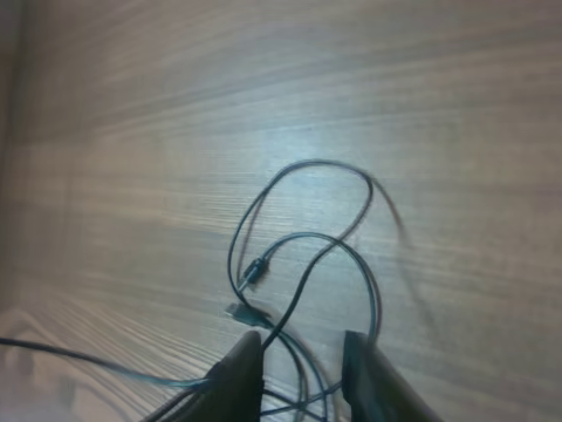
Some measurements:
the spot at 453,232 z-depth (centimeters):
25.9
the spot at 549,266 z-depth (centimeters):
22.4
the spot at 285,122 z-depth (centimeters):
35.5
the spot at 349,83 z-depth (centimeters):
31.8
the spot at 12,311 z-depth (centimeters):
65.3
the spot at 275,372 z-depth (centimeters):
33.7
distance between the spot at 285,122 and the spot at 549,266 (centimeters):
24.0
